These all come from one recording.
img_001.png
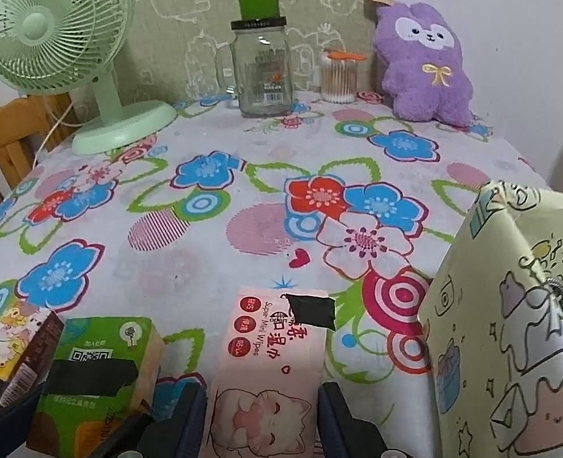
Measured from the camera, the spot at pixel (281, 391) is 109 mm away.
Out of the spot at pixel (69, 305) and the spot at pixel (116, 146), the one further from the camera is the spot at pixel (116, 146).
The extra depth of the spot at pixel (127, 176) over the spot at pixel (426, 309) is 199 mm.
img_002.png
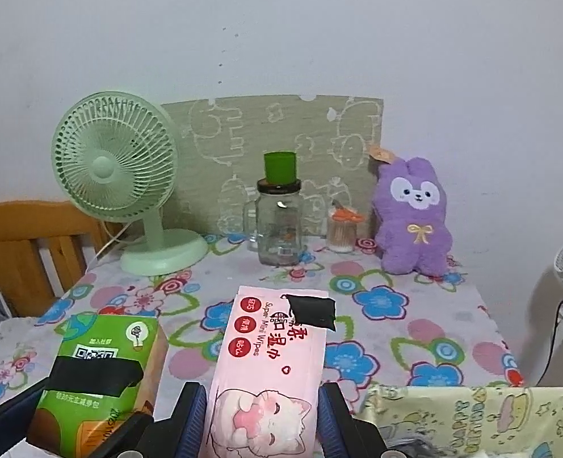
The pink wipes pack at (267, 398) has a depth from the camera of 107 mm.
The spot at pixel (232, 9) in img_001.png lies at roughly 485 mm from the camera.
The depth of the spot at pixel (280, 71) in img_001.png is 421 mm.
